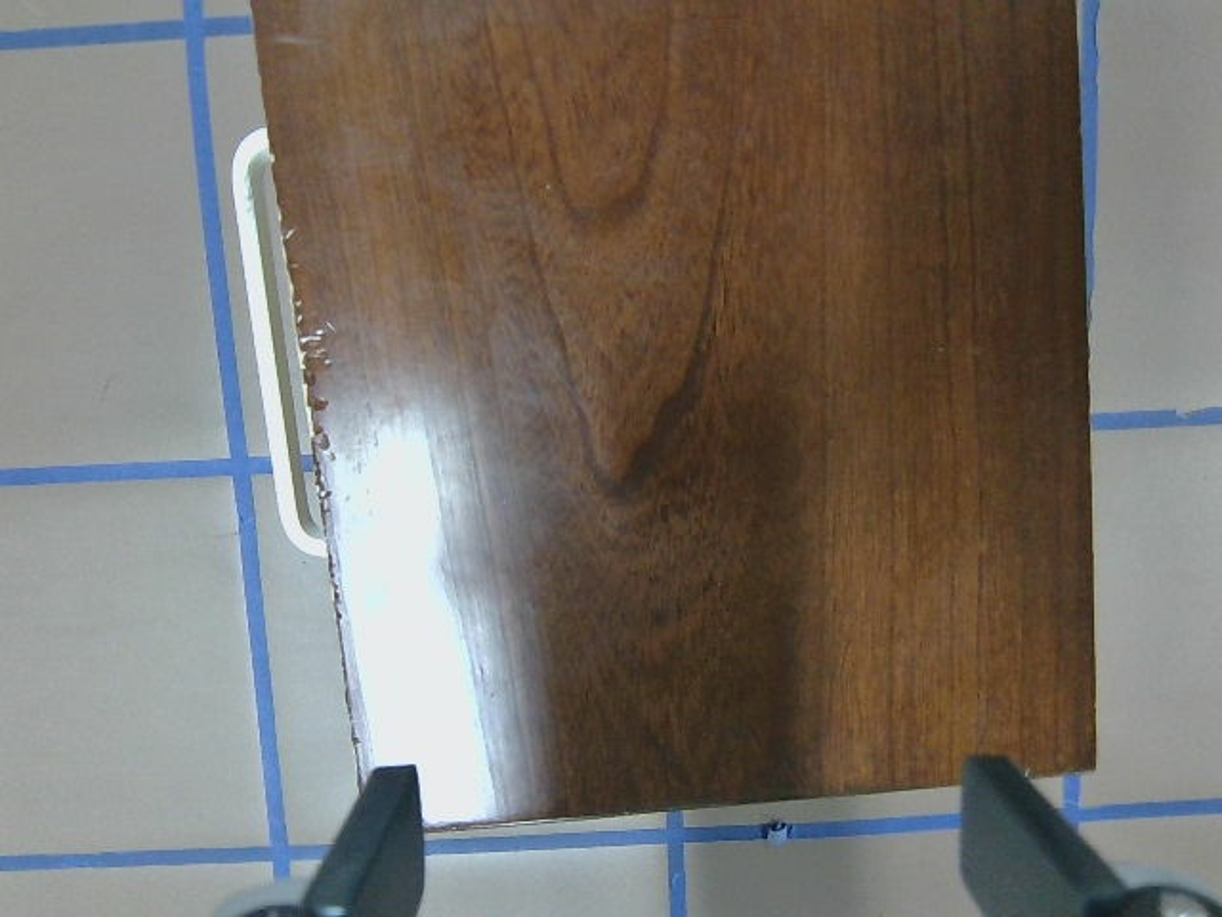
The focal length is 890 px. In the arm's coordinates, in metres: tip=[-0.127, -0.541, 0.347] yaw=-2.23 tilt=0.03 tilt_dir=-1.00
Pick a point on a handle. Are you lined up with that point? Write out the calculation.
Handle: at (270, 365)
Going straight down, the gripper lands at: (651, 594)
Offset right in the image ~ -0.146 m
Offset up in the image ~ 0.083 m
Image right, in the arm's axes = (cos(yaw), sin(yaw)) = (cos(-2.23), sin(-2.23)) = (-0.612, -0.790)
Image up, in the arm's axes = (-sin(yaw), cos(yaw)) = (0.790, -0.612)
Move = offset right * image right + offset up * image up = -0.146 * (-0.612, -0.790) + 0.083 * (0.790, -0.612) = (0.155, 0.065) m
New position = tip + move = (-0.127, -0.541) + (0.155, 0.065) = (0.028, -0.476) m
Distance to move = sqrt(0.155**2 + 0.065**2) = 0.168 m
Lined up (within 0.02 m)? 0.168 >= 0.02, so no
